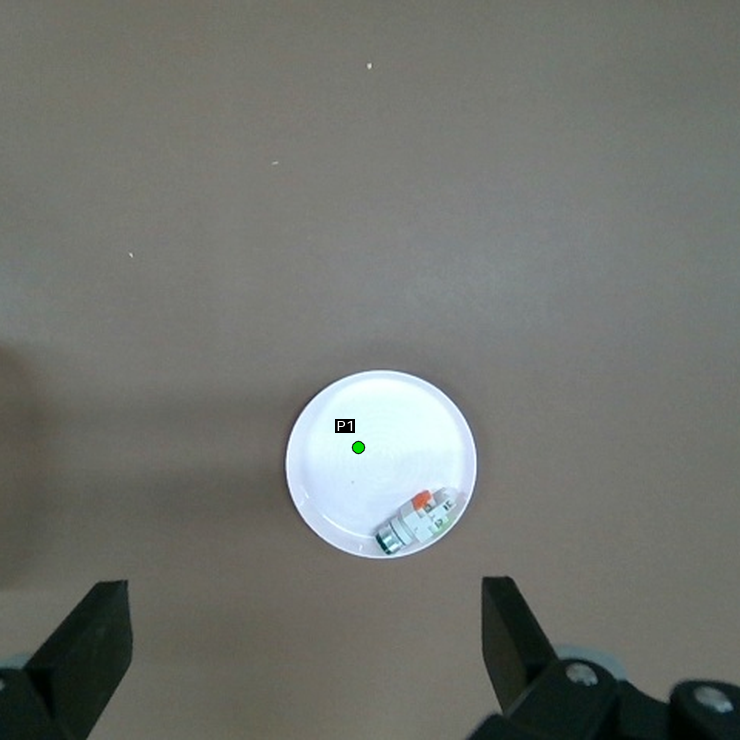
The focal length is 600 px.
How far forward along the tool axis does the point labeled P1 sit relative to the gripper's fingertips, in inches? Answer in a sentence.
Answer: Projected onto the approach axis, the distance from the fingertips to the point labeled P1 comes to 16.6 inches.
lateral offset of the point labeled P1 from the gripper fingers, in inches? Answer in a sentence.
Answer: Relative to the jaws, the side-to-side position of the point labeled P1 is 1.1 inches to the right.
